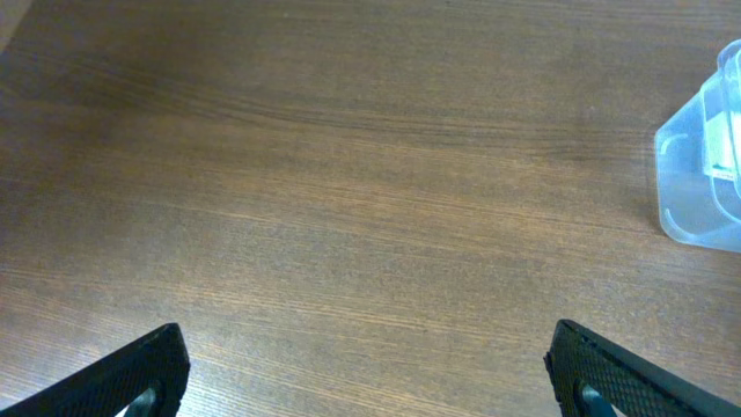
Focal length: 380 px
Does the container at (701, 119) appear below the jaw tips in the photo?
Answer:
No
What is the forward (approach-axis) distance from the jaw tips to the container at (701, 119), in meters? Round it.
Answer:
0.21 meters
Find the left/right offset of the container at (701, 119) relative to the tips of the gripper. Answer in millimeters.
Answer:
Right: 248 millimeters
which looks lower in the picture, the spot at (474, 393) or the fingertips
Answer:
The spot at (474, 393)
